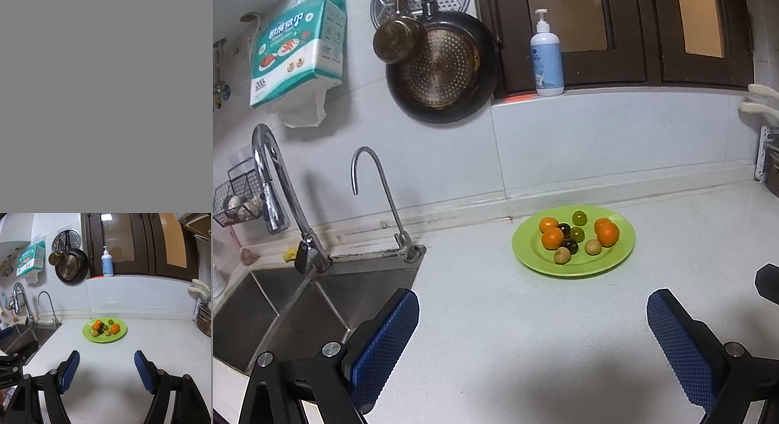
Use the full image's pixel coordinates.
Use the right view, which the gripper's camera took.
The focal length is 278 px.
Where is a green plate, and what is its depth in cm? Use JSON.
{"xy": [616, 262], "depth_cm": 40.5}
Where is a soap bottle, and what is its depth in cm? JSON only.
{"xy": [547, 59], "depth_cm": 48.1}
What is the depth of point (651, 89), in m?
0.535
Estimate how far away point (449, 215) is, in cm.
59.8
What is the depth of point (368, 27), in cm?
39.9
